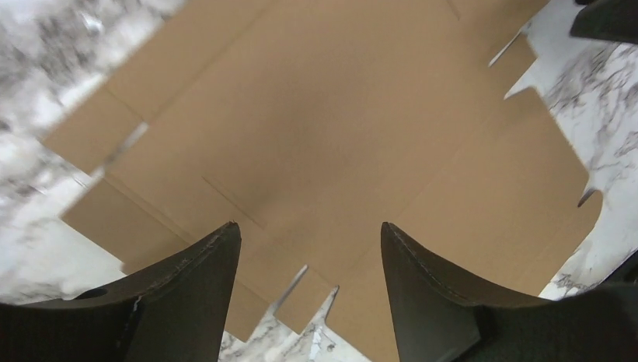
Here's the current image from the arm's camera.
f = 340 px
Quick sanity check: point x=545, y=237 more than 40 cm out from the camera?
No

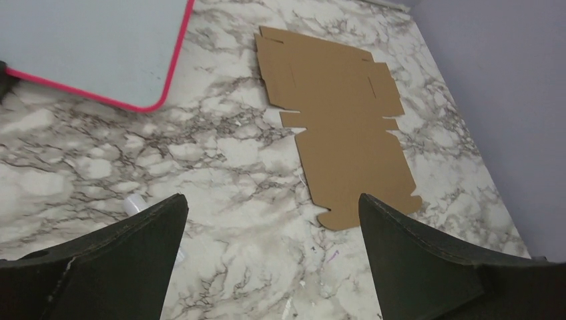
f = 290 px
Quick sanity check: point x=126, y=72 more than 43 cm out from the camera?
No

